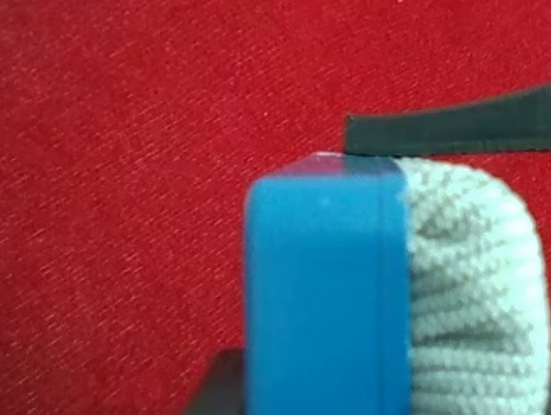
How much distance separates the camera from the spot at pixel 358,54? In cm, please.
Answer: Estimated at 42 centimetres.
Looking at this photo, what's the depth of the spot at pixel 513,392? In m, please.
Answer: It's roughly 0.09 metres from the lens.
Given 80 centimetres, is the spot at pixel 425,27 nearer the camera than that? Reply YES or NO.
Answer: YES.
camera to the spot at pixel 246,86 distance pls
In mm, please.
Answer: 394 millimetres from the camera.
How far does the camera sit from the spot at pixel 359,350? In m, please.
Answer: Close to 0.08 metres.
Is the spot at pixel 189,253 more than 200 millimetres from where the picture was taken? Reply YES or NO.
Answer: YES.
